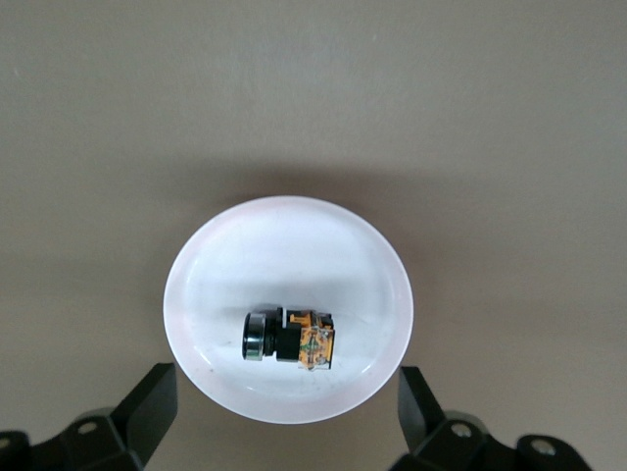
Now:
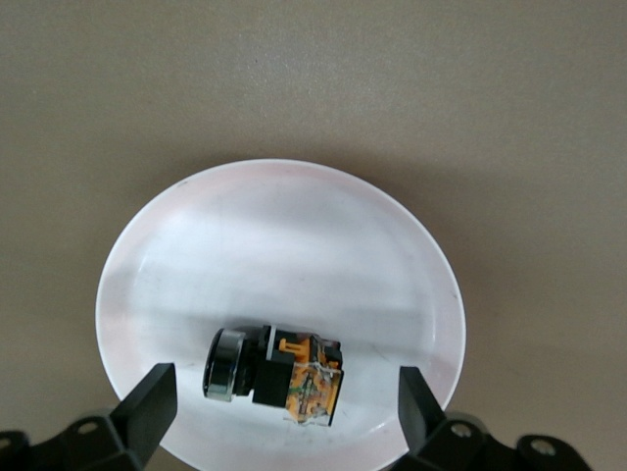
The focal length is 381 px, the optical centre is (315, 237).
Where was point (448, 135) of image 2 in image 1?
[386, 168]
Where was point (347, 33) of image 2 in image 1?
[313, 111]
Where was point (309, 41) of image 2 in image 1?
[289, 118]
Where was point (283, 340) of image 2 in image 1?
[292, 315]
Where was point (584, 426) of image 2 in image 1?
[505, 353]
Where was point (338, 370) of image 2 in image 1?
[331, 330]
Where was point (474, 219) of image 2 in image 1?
[411, 220]
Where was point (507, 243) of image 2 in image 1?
[435, 234]
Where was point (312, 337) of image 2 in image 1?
[311, 312]
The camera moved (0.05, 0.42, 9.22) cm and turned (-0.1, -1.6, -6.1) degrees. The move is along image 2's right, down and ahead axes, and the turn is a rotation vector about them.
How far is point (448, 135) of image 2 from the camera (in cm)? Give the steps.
In image 1: (386, 168)
Lens distortion: small
Corrected for the turn = (386, 168) rotated by (0.1, 1.6, 6.1) degrees = (404, 175)
Disparity in x = 404 − 448 = -44 px
Pixels from centre = 404 − 315 = 89 px
Depth = (focal length × move right − pixels from centre × move ahead) ÷ disparity = (381 × 0.05 − 89 × 9.22) ÷ (-44) = (19.05 − 820.58) ÷ (-44) = -801.53 ÷ (-44) = 18.2 cm
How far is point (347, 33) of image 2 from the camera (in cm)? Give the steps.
In image 1: (313, 111)
Lens distortion: small
Corrected for the turn = (313, 111) rotated by (0.1, 1.6, 6.1) degrees = (337, 111)
Disparity in y = 111 − 33 = 78 px
Pixels from centre = 111 − 237 = -126 px
Depth = (focal length × move down − pixels from centre × move ahead) ÷ disparity = (381 × 0.42 − (-126) × 9.22) ÷ 78 = (160.02 − (-1161.72)) ÷ 78 = 1321.74 ÷ 78 = 16.9 cm
